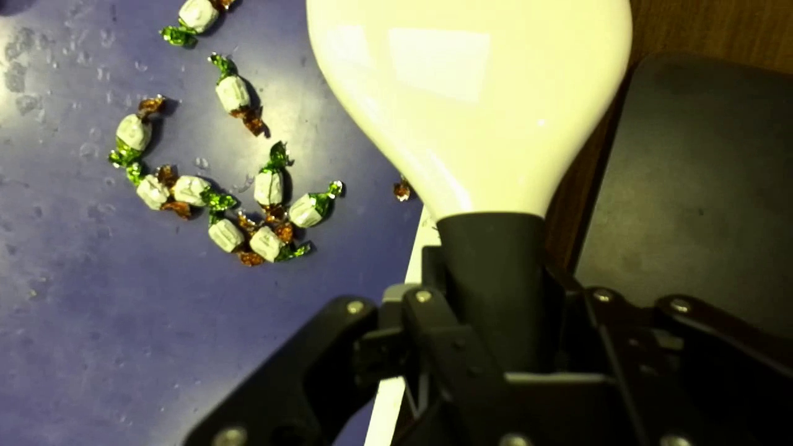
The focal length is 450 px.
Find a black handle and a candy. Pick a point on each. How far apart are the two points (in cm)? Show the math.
Black handle: at (491, 240), depth ~ 14.1 cm
Candy: at (310, 209), depth ~ 32.3 cm
Difference in the image plane ~ 9.4 cm
Depth difference = 32.3 - 14.1 = 18.2 cm
Total distance = sqrt(difference in the image plane**2 + depth difference**2) = sqrt(9.4**2 + 18.2**2) = 20.5 cm
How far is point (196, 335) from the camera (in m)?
0.354
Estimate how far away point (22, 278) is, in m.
0.360
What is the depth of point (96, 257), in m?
0.353
